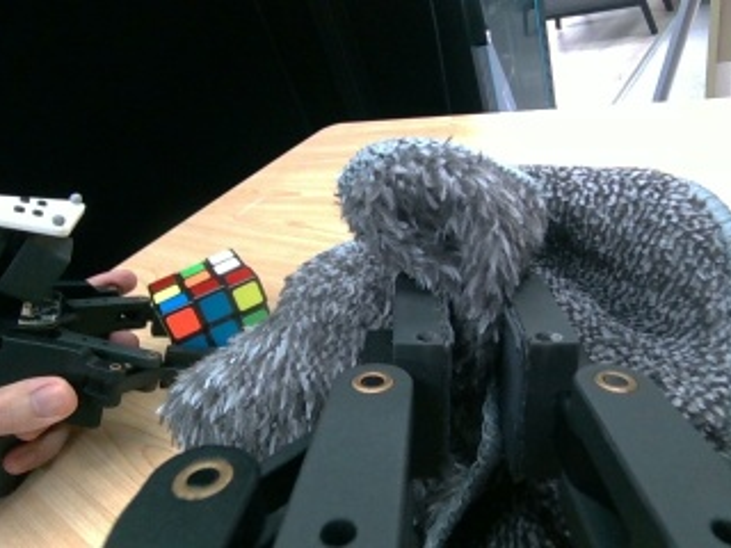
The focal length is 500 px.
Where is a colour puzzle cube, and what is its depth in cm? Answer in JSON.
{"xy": [209, 297], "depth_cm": 27.7}
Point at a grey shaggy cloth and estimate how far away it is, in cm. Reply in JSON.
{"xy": [636, 245], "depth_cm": 10.2}
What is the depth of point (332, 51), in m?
1.436
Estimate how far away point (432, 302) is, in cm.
8.7
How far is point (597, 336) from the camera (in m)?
0.099
